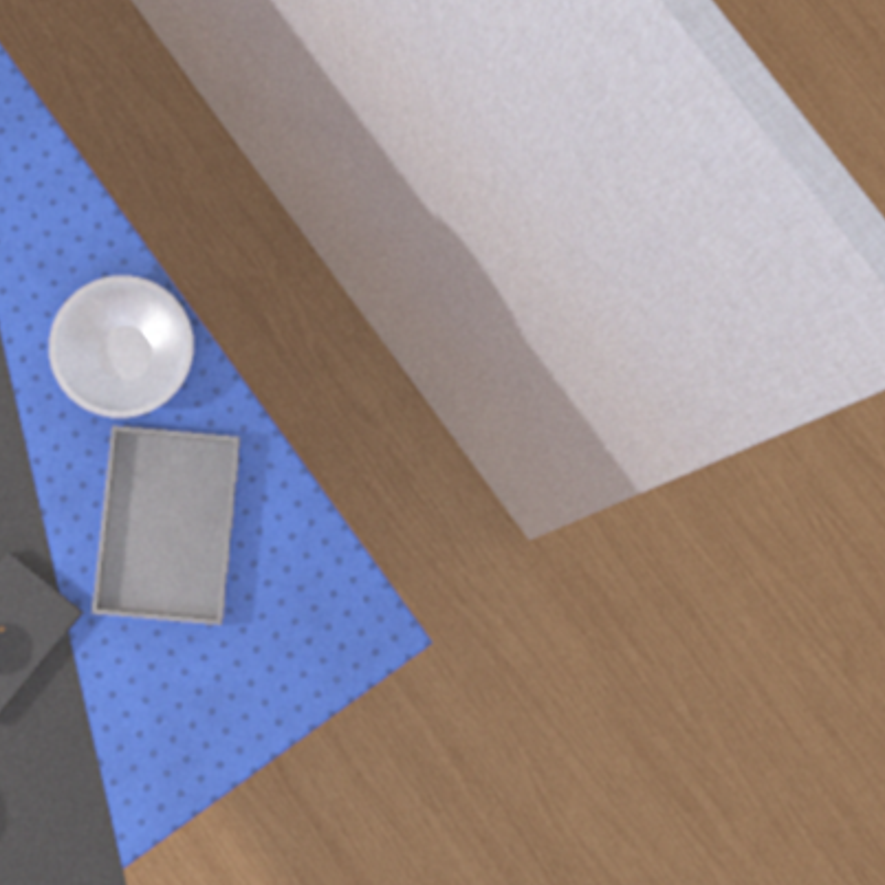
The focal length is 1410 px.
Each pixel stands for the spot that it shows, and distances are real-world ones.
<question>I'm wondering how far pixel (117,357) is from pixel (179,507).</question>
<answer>5.1 inches</answer>
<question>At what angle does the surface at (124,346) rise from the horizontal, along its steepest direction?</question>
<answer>0°</answer>
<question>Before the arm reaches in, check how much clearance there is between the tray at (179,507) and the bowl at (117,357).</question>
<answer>0.5 inches</answer>
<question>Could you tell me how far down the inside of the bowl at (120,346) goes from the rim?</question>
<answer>1.0 inches</answer>
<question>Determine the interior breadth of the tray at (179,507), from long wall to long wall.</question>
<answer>3.6 inches</answer>
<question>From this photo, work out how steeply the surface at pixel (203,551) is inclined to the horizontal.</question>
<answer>0°</answer>
